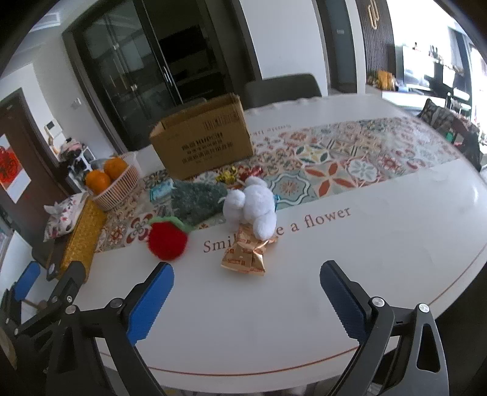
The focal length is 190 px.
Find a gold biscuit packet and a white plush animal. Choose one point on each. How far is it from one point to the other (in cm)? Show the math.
Gold biscuit packet: pixel (244, 256), depth ~ 26.9 cm
White plush animal: pixel (252, 205), depth ~ 29.5 cm
Gap in the image plane ~ 7.6 cm
Depth gap = 29.5 - 26.9 = 2.6 cm
Total distance = sqrt(gap in the image plane**2 + depth gap**2) = sqrt(7.6**2 + 2.6**2) = 8.0 cm
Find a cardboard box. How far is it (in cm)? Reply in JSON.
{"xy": [205, 136], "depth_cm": 40.9}
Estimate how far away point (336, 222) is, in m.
0.295
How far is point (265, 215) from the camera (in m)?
0.287
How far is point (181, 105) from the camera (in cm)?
73.5
